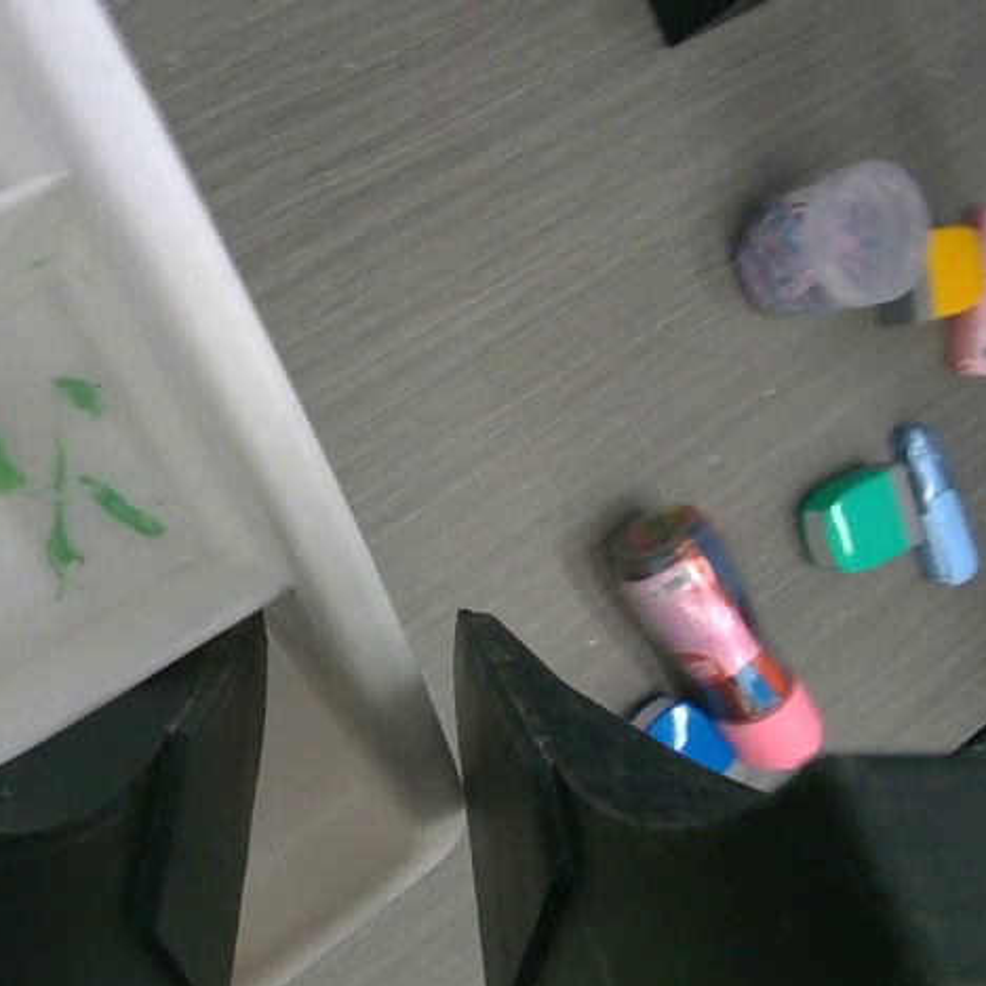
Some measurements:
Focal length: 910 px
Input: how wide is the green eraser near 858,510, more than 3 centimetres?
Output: yes
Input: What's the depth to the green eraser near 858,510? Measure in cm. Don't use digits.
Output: forty-three centimetres
